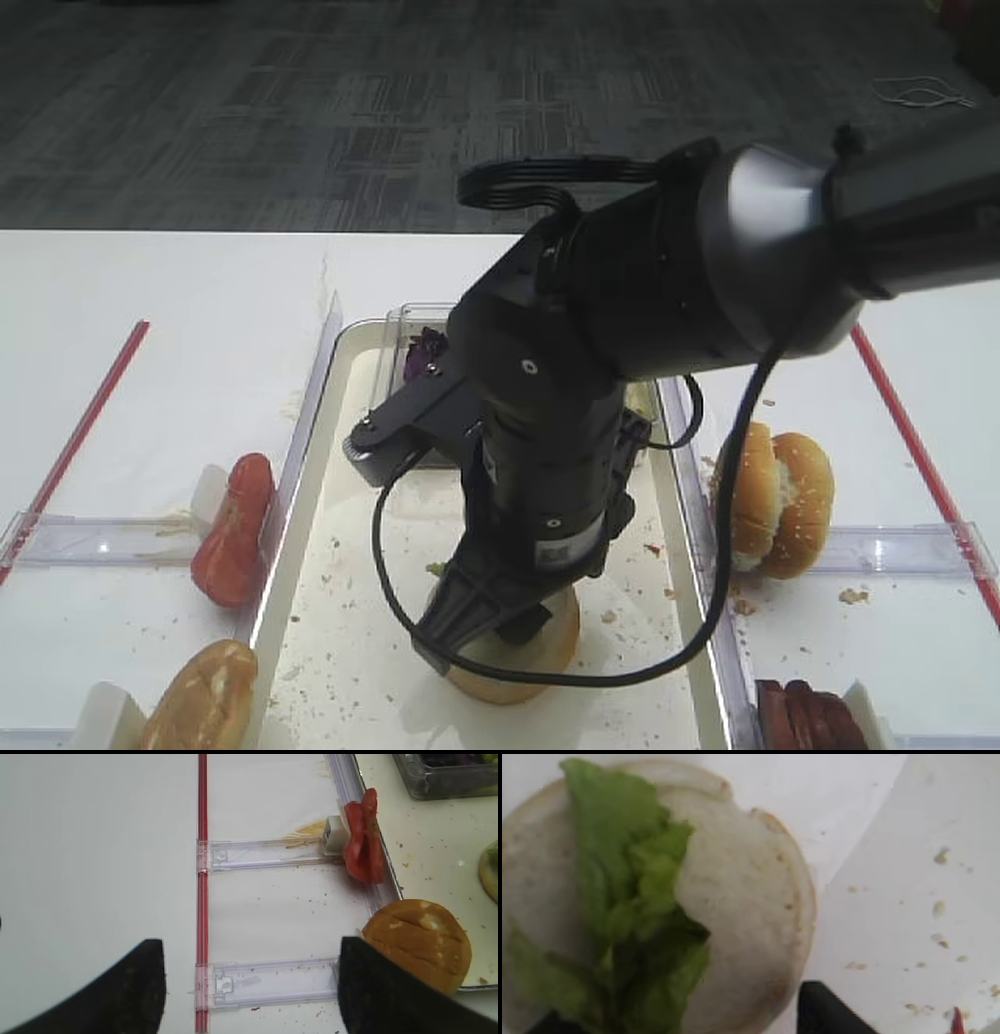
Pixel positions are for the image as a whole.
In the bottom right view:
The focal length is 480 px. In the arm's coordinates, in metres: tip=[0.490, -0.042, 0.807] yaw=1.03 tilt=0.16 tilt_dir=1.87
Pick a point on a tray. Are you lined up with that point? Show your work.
Tray: at (861, 790)
Going straight down, the gripper lands at: (697, 985)
Offset right in the picture ~ 0.048 m
Offset up in the picture ~ 0.054 m
Picture right, in the arm's axes = (cos(yaw), sin(yaw)) = (cos(1.03), sin(1.03)) = (0.515, 0.857)
Picture up, in the arm's axes = (-sin(yaw), cos(yaw)) = (-0.857, 0.515)
Move = offset right * picture right + offset up * picture up = 0.048 * (0.515, 0.857) + 0.054 * (-0.857, 0.515) = (-0.022, 0.069) m
New position = tip + move = (0.490, -0.042) + (-0.022, 0.069) = (0.468, 0.027) m
Length of the move = sqrt((-0.022)**2 + 0.069**2) = 0.072 m
Lined up (within 0.02 m)? 0.072 >= 0.02, so no
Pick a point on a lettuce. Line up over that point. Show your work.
Lettuce: at (628, 934)
Going straight down, the gripper lands at: (697, 985)
Offset right in the picture ~ -0.017 m
Offset up in the picture ~ 0.022 m
Picture right, in the arm's axes = (cos(yaw), sin(yaw)) = (cos(1.03), sin(1.03)) = (0.515, 0.857)
Picture up, in the arm's axes = (-sin(yaw), cos(yaw)) = (-0.857, 0.515)
Move = offset right * picture right + offset up * picture up = -0.017 * (0.515, 0.857) + 0.022 * (-0.857, 0.515) = (-0.028, -0.003) m
New position = tip + move = (0.490, -0.042) + (-0.028, -0.003) = (0.462, -0.045) m
Length of the move = sqrt((-0.028)**2 + (-0.003)**2) = 0.028 m
Lined up before the move (within 0.02 m)? 0.028 >= 0.02, so no
